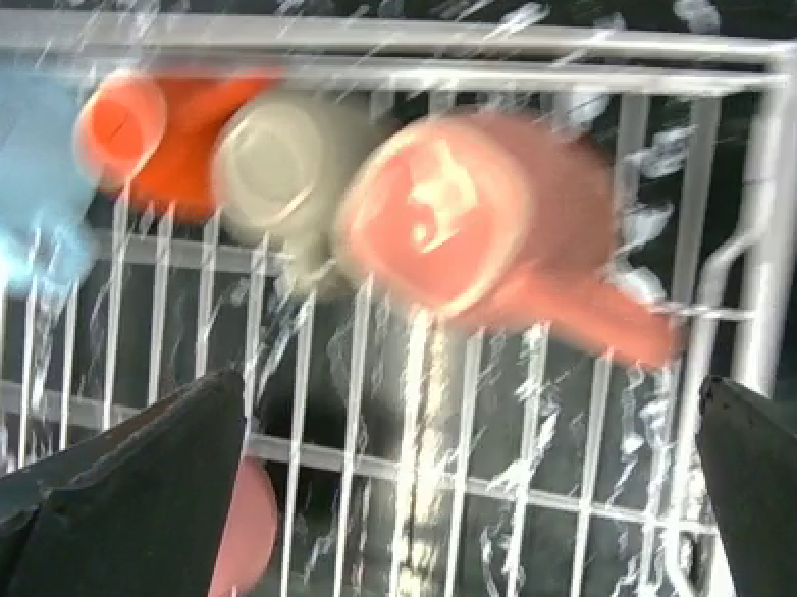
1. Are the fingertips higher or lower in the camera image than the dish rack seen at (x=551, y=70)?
lower
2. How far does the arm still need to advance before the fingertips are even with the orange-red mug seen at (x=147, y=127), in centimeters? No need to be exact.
16 cm
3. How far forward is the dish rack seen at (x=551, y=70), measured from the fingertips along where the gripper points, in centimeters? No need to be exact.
23 cm
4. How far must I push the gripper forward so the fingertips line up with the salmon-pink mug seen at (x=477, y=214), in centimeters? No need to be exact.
8 cm
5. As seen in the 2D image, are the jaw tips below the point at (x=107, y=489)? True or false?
false
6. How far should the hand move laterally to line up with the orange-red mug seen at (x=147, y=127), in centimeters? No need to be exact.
left 12 cm
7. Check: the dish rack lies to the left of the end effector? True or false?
false
